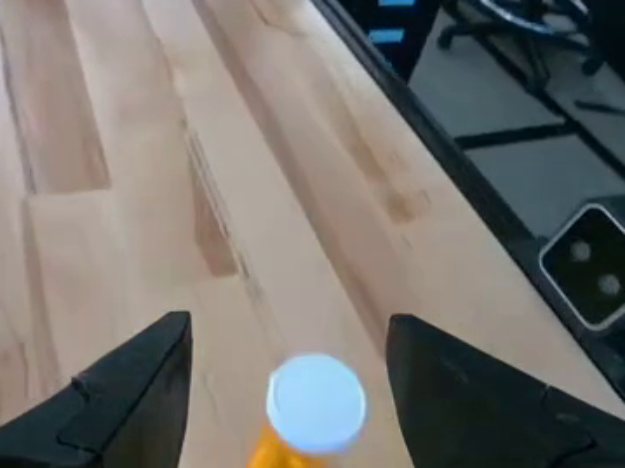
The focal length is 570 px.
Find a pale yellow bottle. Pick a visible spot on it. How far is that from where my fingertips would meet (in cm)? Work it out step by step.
Where the fingertips would meet: pixel (301, 341), depth: about 11.0 cm
Pale yellow bottle: pixel (317, 395), depth: about 15.1 cm
Forward = object depth - fingertip depth = 15.1 - 11.0 = 4.1 cm
Right of the fingertips: about 0.8 cm
Down from the fingertips: about 2.2 cm
Straight-line distance = sqrt(forward^2 + right^2 + down^2) = sqrt(4.1^2 + 0.8^2 + 2.2^2) = 4.7 cm
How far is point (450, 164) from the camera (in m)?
0.329
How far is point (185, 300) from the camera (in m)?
0.242
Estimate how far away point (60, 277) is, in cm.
24.0
